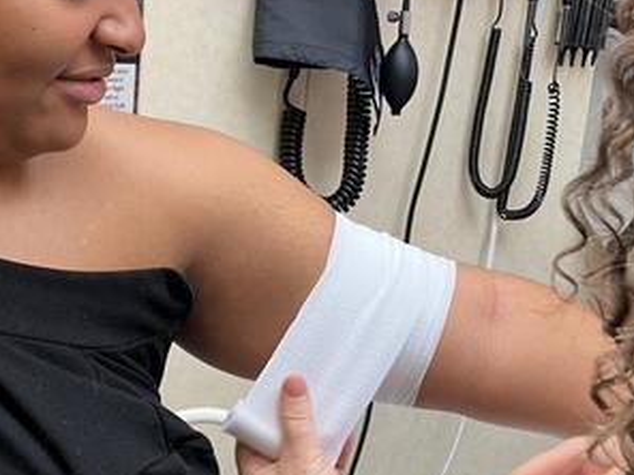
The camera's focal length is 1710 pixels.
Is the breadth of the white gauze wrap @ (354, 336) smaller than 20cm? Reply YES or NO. YES
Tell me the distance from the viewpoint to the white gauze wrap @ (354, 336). ~112.1cm
